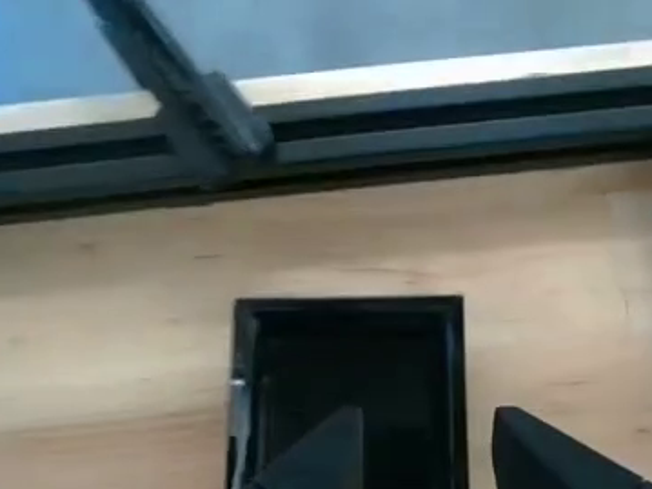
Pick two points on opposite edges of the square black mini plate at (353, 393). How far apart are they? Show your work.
Physical size ≈ 6.4 cm
Edge pixels: (228, 420), (466, 416)
Size in pixels = sqrt((466 - 228)^2 + (420 - 416)^2) = 238 px
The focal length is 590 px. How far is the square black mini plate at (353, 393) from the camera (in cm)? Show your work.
Distance = focal length * physical size / size in pixels = 590 * 6.4 / 238 = 15.9 cm
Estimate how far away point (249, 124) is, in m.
0.159
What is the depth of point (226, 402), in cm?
17.4
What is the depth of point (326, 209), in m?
0.186
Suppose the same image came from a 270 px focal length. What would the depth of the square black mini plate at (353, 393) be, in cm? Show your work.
Distance = focal length * physical size / size in pixels = 270 * 6.4 / 238 = 7.3 cm
